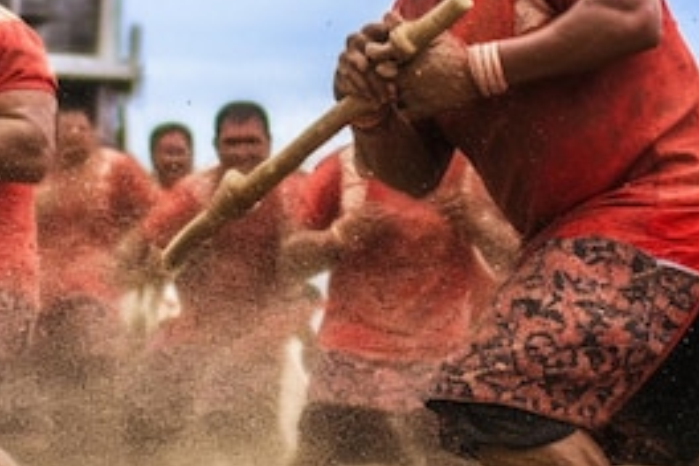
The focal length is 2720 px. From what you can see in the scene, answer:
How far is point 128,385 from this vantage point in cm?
1061

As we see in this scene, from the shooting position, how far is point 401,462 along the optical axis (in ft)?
31.1

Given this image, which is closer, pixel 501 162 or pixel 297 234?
pixel 501 162

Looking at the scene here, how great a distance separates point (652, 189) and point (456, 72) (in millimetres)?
513

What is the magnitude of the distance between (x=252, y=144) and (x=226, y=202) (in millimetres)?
4206

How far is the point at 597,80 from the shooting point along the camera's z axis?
5827 mm

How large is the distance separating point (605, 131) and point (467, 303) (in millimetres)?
3899

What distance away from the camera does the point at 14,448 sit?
10.0 metres

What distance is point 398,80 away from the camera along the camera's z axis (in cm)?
570

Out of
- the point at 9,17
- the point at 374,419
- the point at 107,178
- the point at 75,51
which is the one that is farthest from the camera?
the point at 75,51

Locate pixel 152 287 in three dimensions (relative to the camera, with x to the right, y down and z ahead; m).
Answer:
(-0.78, 0.22, 10.90)

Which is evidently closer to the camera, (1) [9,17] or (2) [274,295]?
(1) [9,17]

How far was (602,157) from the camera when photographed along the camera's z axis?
5.83 metres

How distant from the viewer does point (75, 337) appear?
1078cm

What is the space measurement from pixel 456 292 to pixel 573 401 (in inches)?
154

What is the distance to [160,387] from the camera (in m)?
10.4

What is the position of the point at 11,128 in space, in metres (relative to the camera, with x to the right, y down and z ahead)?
(-0.91, -0.28, 7.38)

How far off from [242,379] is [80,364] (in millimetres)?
858

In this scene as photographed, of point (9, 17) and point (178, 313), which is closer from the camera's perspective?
point (9, 17)

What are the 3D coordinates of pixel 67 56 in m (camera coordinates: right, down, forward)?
(-3.37, -2.11, 32.77)

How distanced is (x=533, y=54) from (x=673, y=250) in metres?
0.52

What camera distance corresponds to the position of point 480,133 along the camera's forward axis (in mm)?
5973

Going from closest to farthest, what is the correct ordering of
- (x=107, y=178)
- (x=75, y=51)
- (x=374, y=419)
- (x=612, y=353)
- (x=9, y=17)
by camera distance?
(x=612, y=353)
(x=9, y=17)
(x=374, y=419)
(x=107, y=178)
(x=75, y=51)
